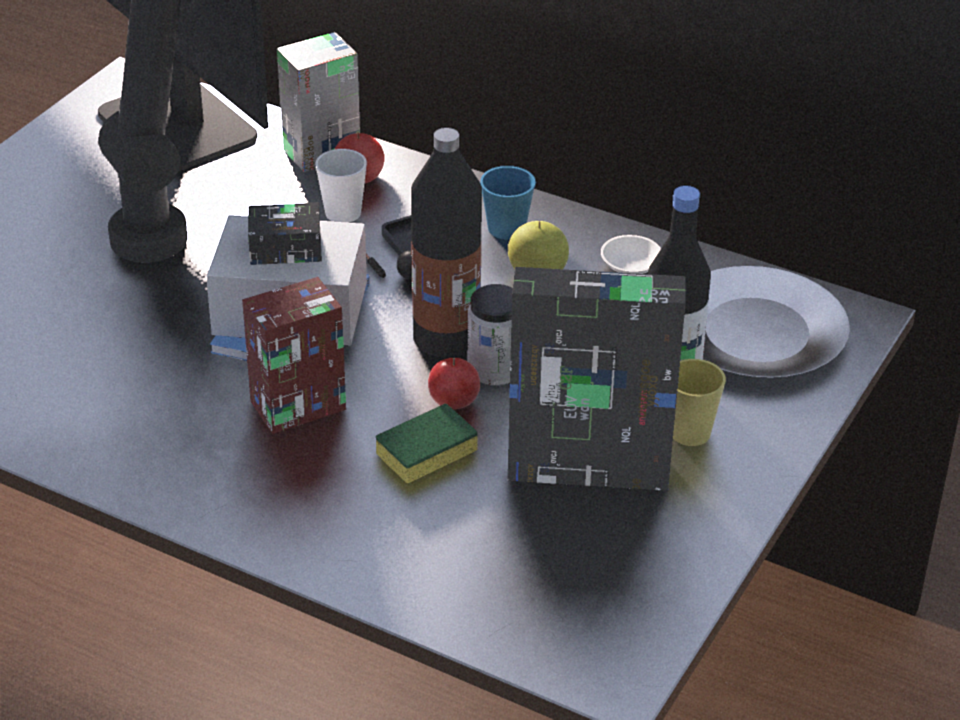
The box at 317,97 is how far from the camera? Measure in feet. The box at 317,97 sits about 9.4 ft away.
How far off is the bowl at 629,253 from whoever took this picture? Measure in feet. The bowl at 629,253 sits about 9.1 ft away.
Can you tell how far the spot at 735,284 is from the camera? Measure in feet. Estimated at 8.9 ft.
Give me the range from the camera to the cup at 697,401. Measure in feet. The camera is 7.9 ft from the cup at 697,401.
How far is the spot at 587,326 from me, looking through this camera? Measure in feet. Close to 7.4 ft.
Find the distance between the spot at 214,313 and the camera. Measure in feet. 8.4 ft.
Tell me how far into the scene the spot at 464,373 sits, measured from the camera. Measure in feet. 8.1 ft from the camera.
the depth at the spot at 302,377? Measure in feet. It's roughly 8.0 ft from the lens.
